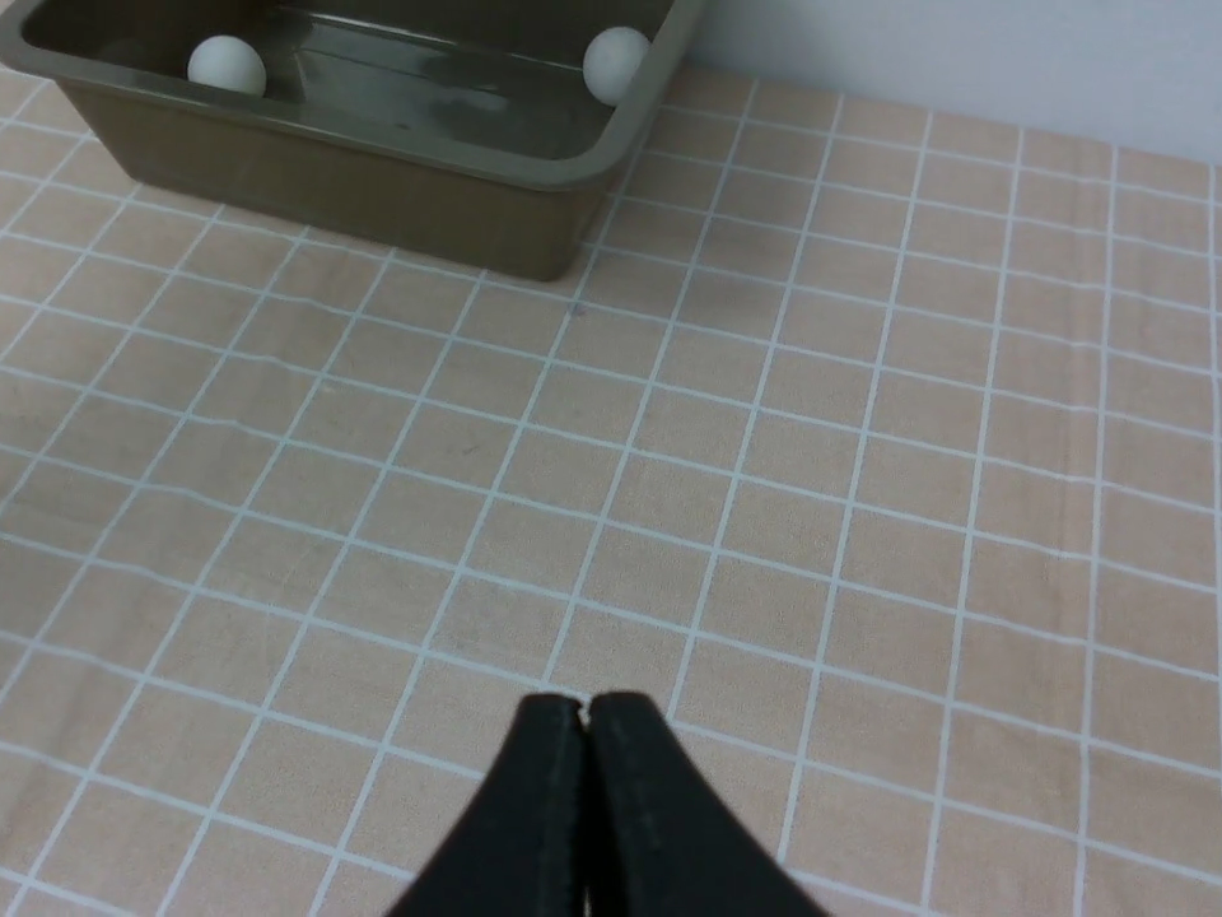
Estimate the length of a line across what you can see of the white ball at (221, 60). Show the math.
Actual size ≈ 3.8 cm
Opposite edges: (192, 54), (265, 70)
Size in pixels = √((265 − 192)² + (70 − 54)²) = 75 px
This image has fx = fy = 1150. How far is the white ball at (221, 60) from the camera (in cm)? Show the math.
Depth = focal length × actual size ÷ size in pixels = 1150 × 3.8 ÷ 75 = 58.3 cm
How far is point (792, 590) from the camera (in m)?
0.458
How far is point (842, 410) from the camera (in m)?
0.512
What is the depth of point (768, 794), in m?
0.408
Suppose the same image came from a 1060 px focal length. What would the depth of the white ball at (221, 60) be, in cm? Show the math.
Depth = focal length × actual size ÷ size in pixels = 1060 × 3.8 ÷ 75 = 53.7 cm
